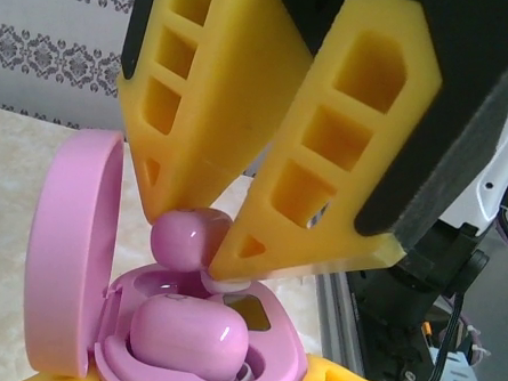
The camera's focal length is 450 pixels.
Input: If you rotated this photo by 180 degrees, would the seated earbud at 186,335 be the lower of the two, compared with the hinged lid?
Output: no
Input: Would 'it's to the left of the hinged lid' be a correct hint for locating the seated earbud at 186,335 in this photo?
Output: no
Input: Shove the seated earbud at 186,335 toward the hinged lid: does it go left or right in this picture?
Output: left
